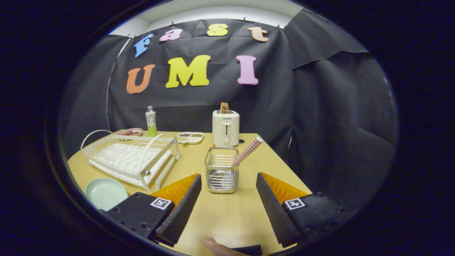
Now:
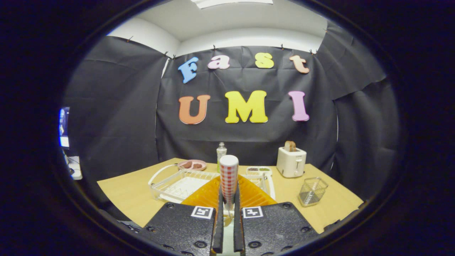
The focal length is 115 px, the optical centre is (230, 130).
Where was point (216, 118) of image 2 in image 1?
[158, 85]
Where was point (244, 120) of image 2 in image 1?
[183, 84]
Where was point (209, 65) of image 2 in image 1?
[160, 38]
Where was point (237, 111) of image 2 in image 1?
[178, 75]
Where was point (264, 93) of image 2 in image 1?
[208, 57]
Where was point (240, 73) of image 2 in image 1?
[188, 41]
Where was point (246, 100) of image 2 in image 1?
[187, 64]
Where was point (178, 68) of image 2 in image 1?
[134, 45]
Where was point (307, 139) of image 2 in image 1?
[256, 106]
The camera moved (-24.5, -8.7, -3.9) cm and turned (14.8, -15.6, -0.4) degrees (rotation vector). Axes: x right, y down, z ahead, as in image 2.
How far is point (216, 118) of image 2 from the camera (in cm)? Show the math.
In image 1: (158, 85)
Lens distortion: too large to triangulate
Depth: about 96.0 cm
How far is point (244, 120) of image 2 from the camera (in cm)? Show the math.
In image 1: (183, 84)
Lens distortion: too large to triangulate
Depth: about 92.4 cm
